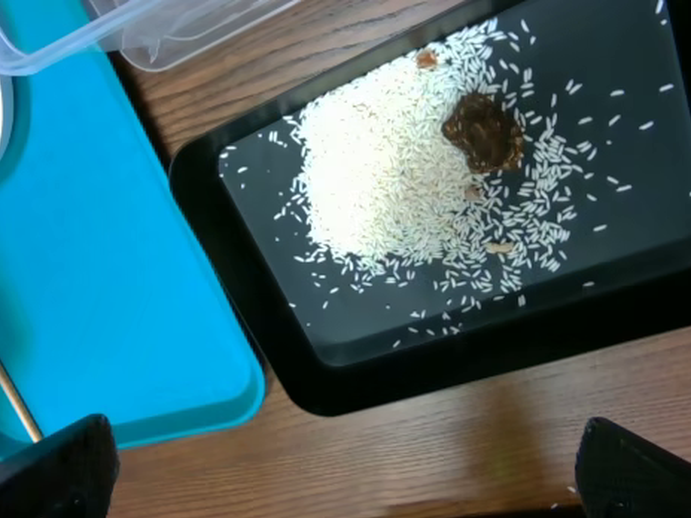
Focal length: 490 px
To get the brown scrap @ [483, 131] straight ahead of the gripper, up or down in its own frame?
up
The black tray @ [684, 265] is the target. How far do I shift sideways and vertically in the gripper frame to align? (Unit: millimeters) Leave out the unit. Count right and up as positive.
[189, -40]
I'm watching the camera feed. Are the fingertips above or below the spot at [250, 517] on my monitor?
above
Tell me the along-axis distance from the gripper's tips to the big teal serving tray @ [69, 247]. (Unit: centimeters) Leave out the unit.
23.9
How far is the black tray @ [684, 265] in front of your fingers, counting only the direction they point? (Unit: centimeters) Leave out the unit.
17.4
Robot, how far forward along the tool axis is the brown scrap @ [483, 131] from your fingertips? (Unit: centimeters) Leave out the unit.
17.3
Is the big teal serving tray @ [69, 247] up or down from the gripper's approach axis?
down
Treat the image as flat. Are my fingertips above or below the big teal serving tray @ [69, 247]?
below
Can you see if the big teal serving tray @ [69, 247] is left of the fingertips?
yep
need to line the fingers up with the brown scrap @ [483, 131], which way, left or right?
right
